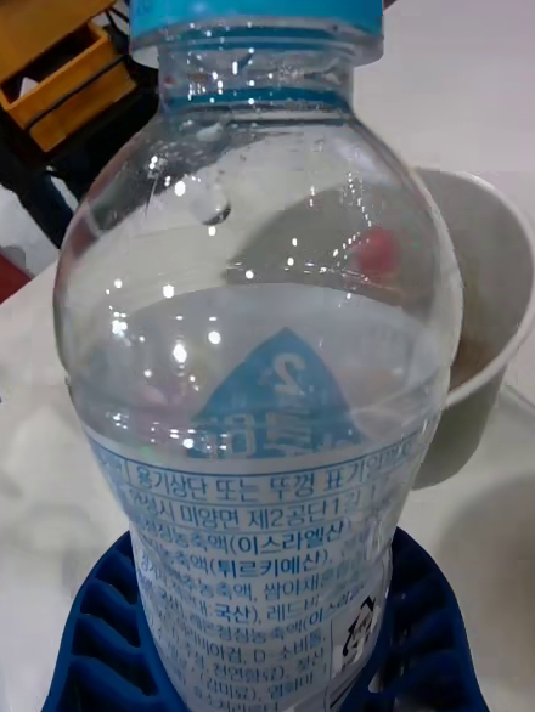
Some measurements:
Find the distance between the surface at x=46, y=148 and the surface at x=100, y=49. In cm, please. A rough figure will do. Leave out the unit. 24
Depth reading at the surface at x=80, y=44 (cm)? A rough figure will do. Leave out the unit. 111
From the camera's point of view, how much farther is the surface at x=46, y=148 than the surface at x=467, y=7 (cm)? A rough figure will do. Leave out the unit. 27
Along the viewing direction, how far away is the surface at x=100, y=49 (cm)? A rough figure will do. Leave out the unit. 103
Which one is closer to the lens, the surface at x=435, y=68 or the surface at x=91, y=101, in this image? surface at x=435, y=68
What depth would a depth sensor at the camera report for the surface at x=6, y=62 (cm)? A rough figure will do. Leave out the unit. 103
